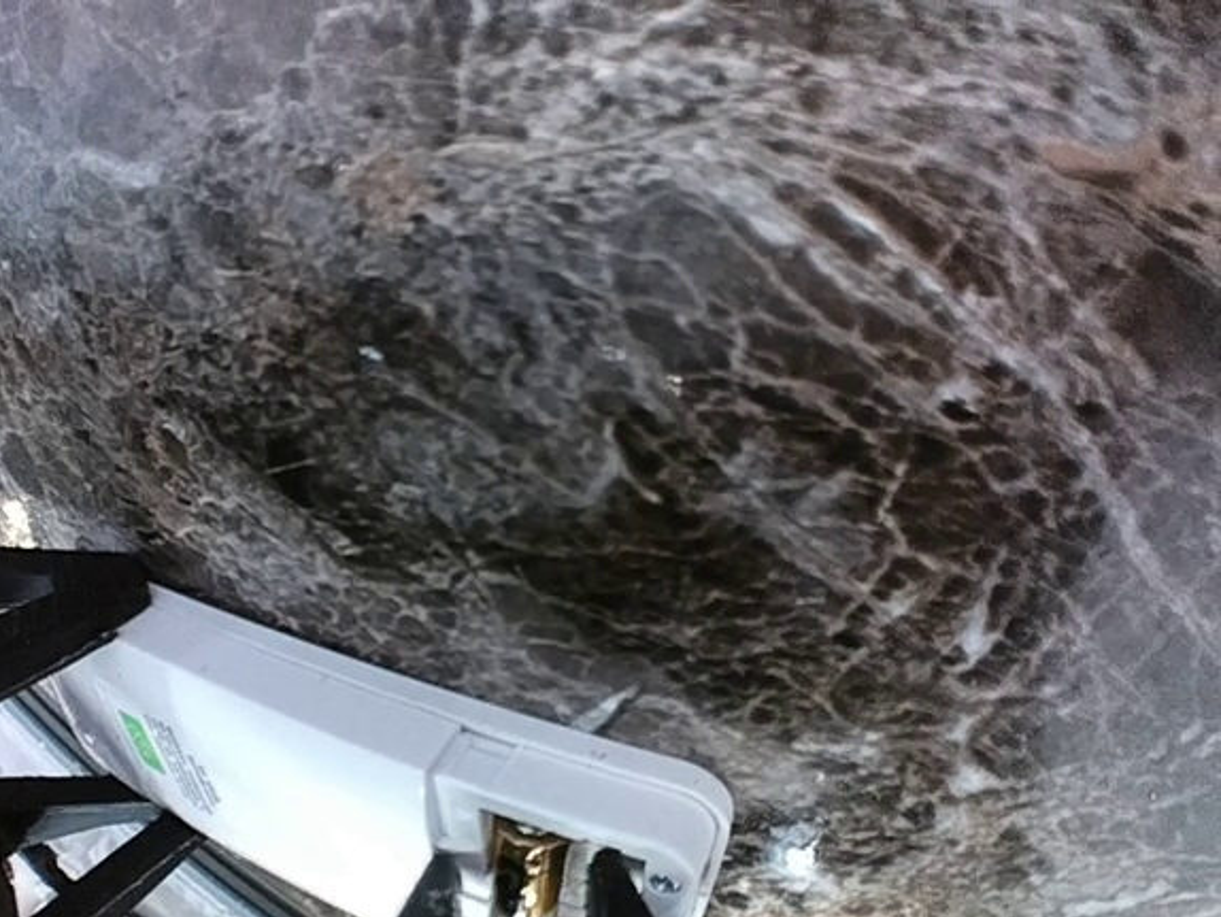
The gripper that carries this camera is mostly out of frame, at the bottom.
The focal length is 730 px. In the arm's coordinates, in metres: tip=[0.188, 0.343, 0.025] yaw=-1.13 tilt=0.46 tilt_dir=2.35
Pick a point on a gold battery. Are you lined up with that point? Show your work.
Gold battery: pixel (528, 856)
Going straight down, the gripper lands at: (523, 882)
Gap right in the picture ≈ 0.001 m
Gap up in the picture ≈ 0.011 m
Picture right, in the arm's axes = (cos(yaw), sin(yaw)) = (cos(-1.13), sin(-1.13)) = (0.427, -0.904)
Picture up, in the arm's axes = (-sin(yaw), cos(yaw)) = (0.904, 0.427)
Move = gap right · picture right + gap up · picture up = 0.001 · (0.427, -0.904) + 0.011 · (0.904, 0.427) = (0.010, 0.004) m
Target = tip + move = (0.188, 0.343) + (0.010, 0.004) = (0.198, 0.347) m
Distance to move = √(0.010² + 0.004²) = 0.011 m
Lined up (within 0.02 m)? 0.011 < 0.02, so yes
